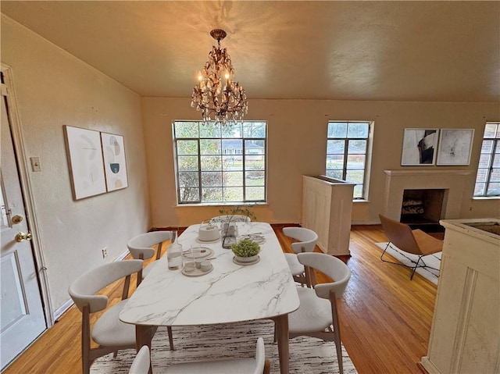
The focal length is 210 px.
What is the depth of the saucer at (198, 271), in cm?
130.6
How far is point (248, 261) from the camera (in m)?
1.43
